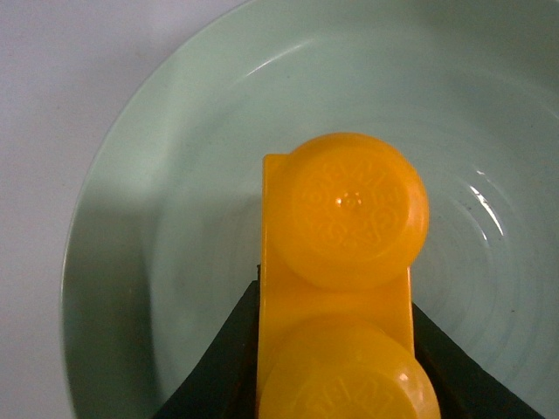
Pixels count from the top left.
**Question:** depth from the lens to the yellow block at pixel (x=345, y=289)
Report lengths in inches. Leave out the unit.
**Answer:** 2.6

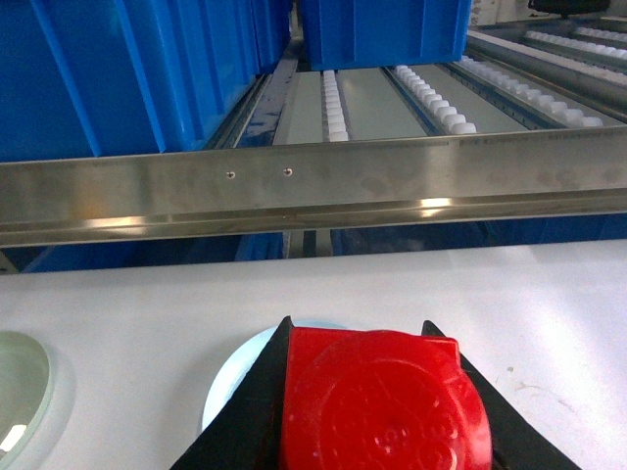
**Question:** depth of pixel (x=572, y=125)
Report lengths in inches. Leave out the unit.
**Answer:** 17.7

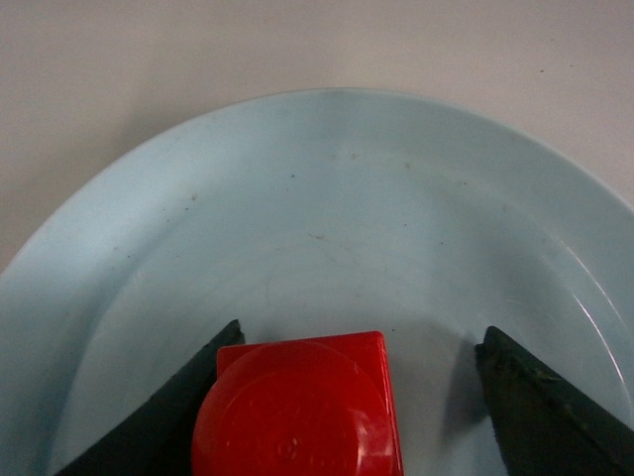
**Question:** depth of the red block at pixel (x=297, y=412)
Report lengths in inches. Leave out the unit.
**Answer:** 2.5

